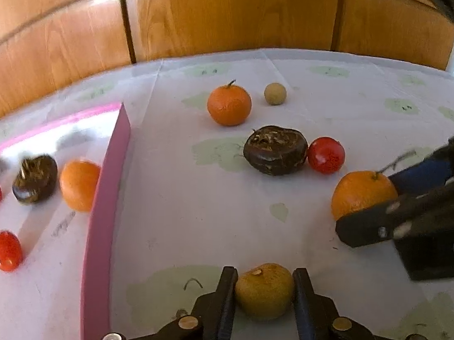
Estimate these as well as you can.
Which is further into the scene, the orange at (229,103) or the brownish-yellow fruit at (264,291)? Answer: orange
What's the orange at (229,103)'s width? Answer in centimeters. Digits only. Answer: 3.8
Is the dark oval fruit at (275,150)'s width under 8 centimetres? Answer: yes
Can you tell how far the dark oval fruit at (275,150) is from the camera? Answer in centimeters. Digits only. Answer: 16.8
